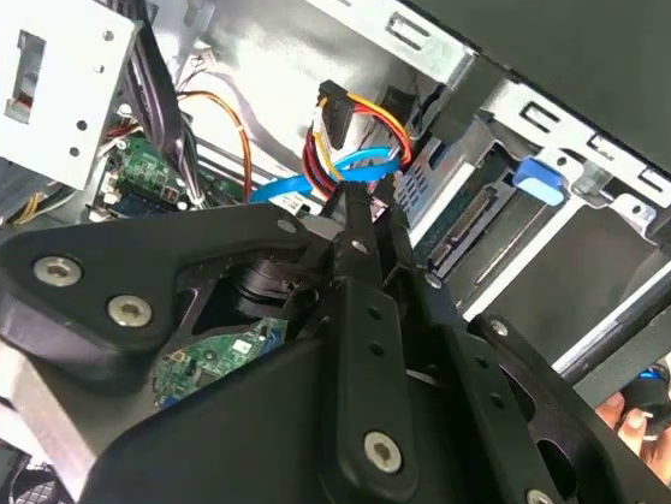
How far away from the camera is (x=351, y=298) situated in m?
0.091

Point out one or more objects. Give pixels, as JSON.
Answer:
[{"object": "dark plug", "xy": [333, 106]}]

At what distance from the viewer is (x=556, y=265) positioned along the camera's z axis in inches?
9.79

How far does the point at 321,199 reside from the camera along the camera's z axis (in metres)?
0.334

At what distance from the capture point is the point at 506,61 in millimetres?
128

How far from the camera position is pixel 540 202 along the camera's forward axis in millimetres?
173

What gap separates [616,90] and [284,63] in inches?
8.16

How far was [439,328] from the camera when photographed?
0.104m

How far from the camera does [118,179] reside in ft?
1.044

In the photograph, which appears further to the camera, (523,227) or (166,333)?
(523,227)

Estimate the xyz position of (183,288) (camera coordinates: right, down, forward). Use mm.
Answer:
(-27, 7, 86)

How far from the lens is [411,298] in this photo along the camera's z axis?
0.123 meters

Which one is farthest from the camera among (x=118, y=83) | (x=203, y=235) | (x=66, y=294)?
(x=118, y=83)

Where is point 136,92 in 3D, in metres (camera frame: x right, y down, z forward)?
(-0.081, -0.066, 0.193)

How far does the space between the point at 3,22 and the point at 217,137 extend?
0.180m

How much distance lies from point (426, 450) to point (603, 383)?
0.494 feet

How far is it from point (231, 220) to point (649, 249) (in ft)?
0.548

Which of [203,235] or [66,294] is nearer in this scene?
[66,294]
